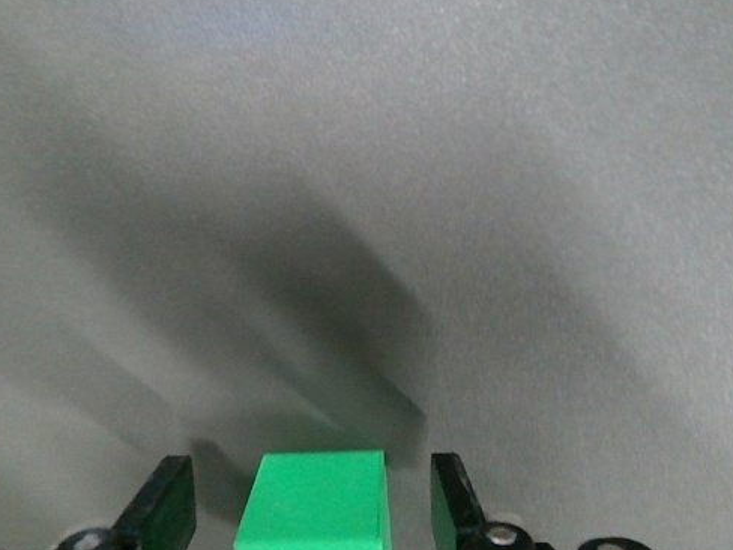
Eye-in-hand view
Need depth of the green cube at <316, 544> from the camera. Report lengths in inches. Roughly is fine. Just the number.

5

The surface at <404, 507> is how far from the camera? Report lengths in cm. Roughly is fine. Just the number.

16

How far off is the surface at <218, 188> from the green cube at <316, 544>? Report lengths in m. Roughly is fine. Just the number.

0.09

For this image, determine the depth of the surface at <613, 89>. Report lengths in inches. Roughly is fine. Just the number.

5

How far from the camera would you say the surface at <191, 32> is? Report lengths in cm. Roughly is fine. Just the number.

13

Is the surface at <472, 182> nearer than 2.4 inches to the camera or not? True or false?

false

